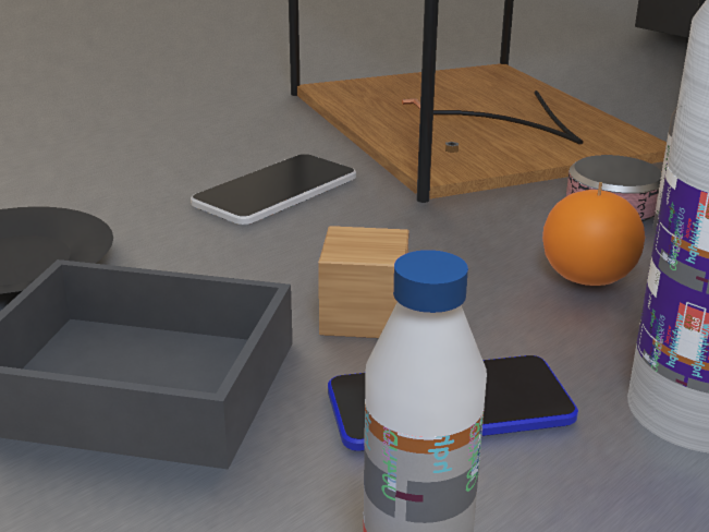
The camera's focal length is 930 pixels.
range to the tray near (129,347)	62.3 centimetres.
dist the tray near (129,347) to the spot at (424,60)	35.2 centimetres.
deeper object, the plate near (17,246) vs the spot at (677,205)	The plate near (17,246).
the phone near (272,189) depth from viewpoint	85.4 centimetres.
